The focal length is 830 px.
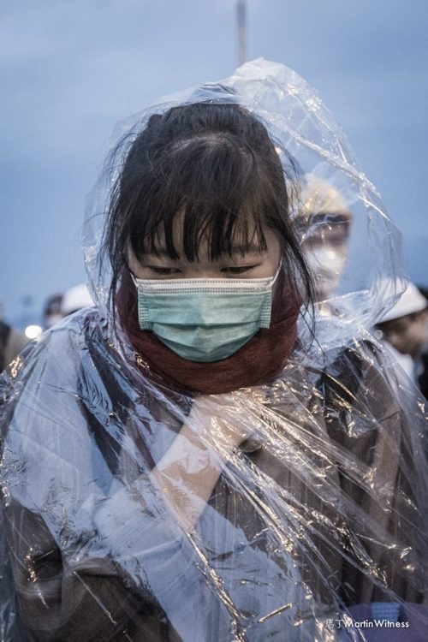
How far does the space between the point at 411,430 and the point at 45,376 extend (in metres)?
0.74

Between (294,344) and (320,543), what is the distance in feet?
1.35

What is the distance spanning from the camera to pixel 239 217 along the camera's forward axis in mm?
1533

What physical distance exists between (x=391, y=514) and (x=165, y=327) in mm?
567

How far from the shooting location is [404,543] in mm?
1584

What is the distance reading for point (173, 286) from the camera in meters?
1.58

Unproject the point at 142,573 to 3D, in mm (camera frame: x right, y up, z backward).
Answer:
(-123, -433, -1422)

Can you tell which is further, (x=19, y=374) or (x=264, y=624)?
(x=19, y=374)

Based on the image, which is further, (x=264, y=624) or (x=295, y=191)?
(x=295, y=191)

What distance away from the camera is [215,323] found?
62.3 inches

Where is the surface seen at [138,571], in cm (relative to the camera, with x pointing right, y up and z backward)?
(-13, -43, -142)

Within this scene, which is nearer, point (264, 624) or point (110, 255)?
point (264, 624)

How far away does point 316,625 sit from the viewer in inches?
57.9

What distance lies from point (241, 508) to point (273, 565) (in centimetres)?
12

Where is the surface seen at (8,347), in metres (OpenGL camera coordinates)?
(-0.81, -0.10, -3.24)

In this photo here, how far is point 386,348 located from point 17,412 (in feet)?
2.62

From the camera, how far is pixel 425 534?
5.28 ft

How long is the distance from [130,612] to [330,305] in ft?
2.64

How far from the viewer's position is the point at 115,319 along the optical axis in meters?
1.71

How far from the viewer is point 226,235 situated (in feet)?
4.97

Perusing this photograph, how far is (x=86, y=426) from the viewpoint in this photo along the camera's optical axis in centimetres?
158
